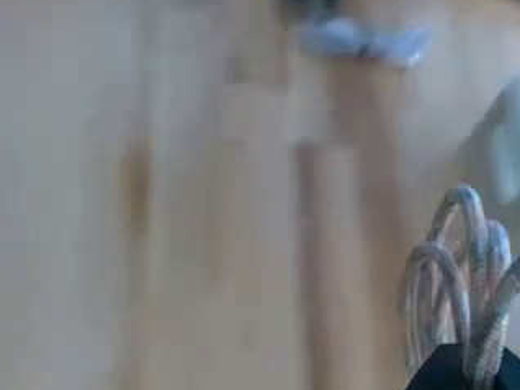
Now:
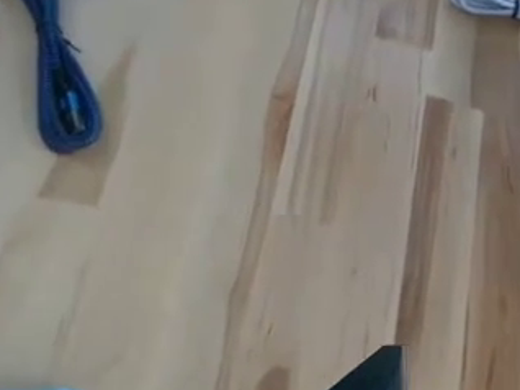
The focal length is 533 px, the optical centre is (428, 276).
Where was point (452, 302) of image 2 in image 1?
[354, 347]
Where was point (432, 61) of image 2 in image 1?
[292, 101]
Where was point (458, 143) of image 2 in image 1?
[333, 185]
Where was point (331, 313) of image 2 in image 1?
[234, 384]
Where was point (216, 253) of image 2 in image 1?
[91, 344]
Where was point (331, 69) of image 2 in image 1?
[187, 120]
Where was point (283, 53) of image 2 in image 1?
[129, 106]
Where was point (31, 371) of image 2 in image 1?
out of view
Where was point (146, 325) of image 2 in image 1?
out of view
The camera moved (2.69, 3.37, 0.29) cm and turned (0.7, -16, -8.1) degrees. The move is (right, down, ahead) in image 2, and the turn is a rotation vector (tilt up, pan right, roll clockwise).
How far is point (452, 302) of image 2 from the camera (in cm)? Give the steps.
In image 1: (354, 347)
Lens distortion: small
With the camera's turn undone = (354, 347) rotated by (-0.7, 16, 8.1) degrees = (494, 353)
Shift in y = 353 - 302 = 51 px
Pixels from centre = 353 - 276 = 77 px
Depth = (focal length × move down - pixels from centre × move ahead) / shift = (533 × 3.37 - 77 × 0.29) / 51 = (1796.21 - 22.33) / 51 = 1773.88 / 51 = 34.8 cm
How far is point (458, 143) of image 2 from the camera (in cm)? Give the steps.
In image 1: (333, 185)
Lens distortion: small
With the camera's turn undone = (333, 185) rotated by (-0.7, 16, 8.1) degrees = (496, 190)
Shift in y = 190 - 143 = 47 px
Pixels from centre = 190 - 276 = -86 px
Depth = (focal length × move down - pixels from centre × move ahead) / shift = (533 × 3.37 - (-86) × 0.29) / 47 = (1796.21 - (-24.94)) / 47 = 1821.15 / 47 = 38.7 cm
